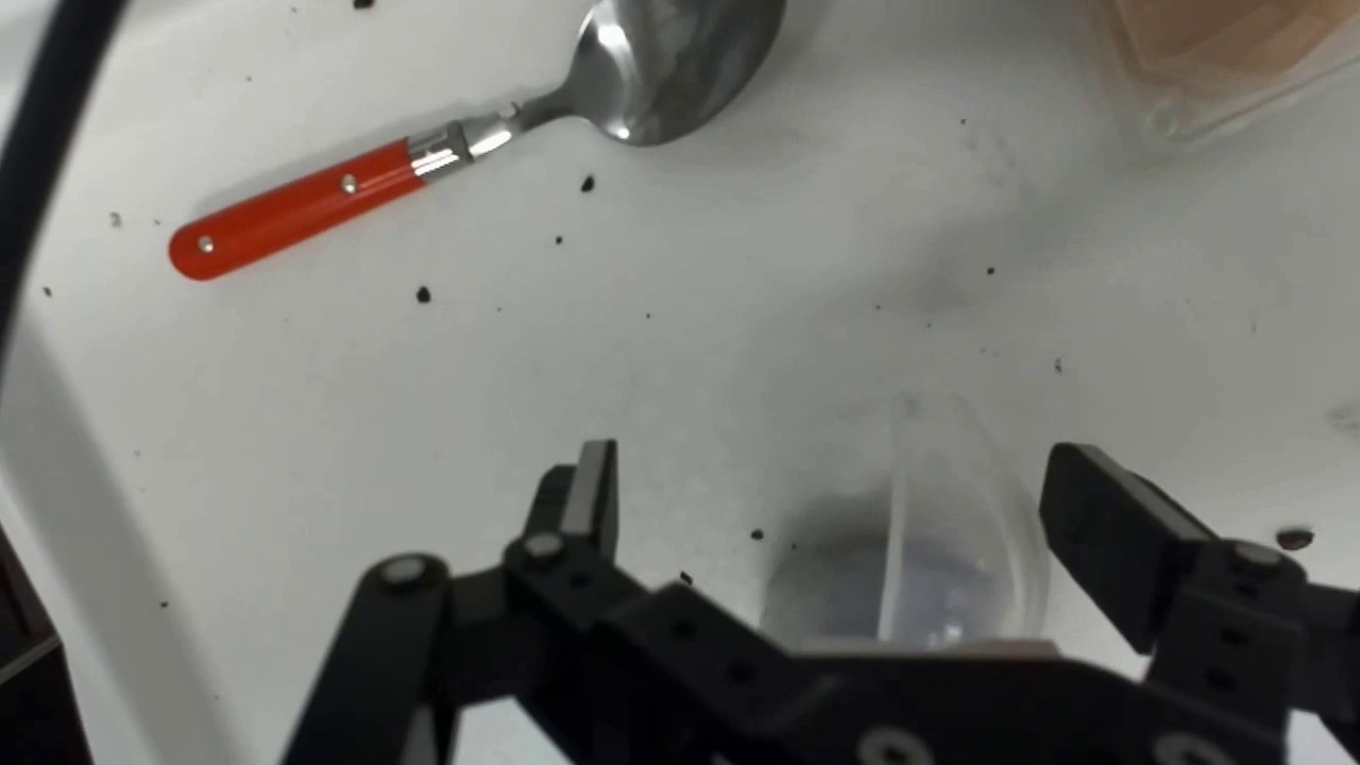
Q: Where would the handle be in the camera's coordinate system (x right, y up, z backward)? Give x, y, z in inches.
A: (-5.0, 1.7, -8.9)
